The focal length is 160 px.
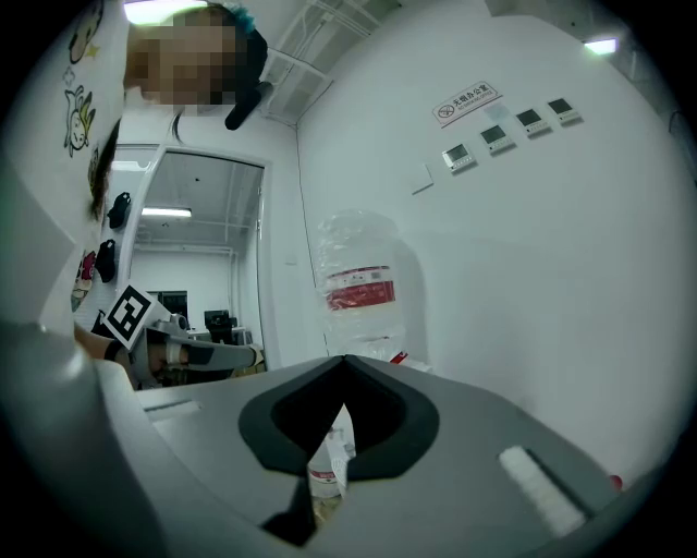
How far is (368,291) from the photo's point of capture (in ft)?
1.366

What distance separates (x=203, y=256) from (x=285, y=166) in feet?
12.598

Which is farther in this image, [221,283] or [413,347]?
[221,283]

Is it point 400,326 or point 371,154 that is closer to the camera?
point 400,326

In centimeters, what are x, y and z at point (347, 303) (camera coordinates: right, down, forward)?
(0.1, 7.0, 42.5)

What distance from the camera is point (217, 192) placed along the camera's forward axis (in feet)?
7.757

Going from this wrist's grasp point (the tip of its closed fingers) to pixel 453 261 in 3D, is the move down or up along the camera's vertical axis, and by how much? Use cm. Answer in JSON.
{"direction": "up", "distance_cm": 9.9}

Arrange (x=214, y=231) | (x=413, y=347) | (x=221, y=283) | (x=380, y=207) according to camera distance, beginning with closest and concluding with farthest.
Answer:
(x=413, y=347)
(x=380, y=207)
(x=214, y=231)
(x=221, y=283)

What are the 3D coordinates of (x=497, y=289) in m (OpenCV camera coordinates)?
(0.389, 0.033, 0.340)

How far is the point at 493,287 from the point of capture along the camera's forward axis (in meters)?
0.347

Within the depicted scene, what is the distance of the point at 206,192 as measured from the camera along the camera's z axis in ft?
7.427

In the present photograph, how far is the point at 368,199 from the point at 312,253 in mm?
523

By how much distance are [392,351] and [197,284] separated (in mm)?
4787

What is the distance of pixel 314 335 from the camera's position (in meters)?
1.035

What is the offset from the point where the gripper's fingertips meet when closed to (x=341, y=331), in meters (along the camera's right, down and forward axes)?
(-0.010, 0.100, 0.335)

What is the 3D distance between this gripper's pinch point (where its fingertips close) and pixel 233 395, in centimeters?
6.8

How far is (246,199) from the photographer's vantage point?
9.001 feet

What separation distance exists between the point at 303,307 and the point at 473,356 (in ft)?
3.392

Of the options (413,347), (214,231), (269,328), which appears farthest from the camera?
(214,231)

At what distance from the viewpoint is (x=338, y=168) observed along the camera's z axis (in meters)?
0.854

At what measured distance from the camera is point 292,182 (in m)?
1.289

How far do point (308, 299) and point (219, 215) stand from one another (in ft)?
10.870

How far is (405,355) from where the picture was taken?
1.455ft

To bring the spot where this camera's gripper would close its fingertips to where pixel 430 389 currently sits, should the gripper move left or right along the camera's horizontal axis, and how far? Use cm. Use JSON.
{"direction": "right", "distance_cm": 4.5}

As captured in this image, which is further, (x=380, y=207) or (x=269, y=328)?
(x=269, y=328)

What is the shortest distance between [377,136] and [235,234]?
13.314ft

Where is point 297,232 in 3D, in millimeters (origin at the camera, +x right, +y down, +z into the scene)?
(-388, -343, 1231)
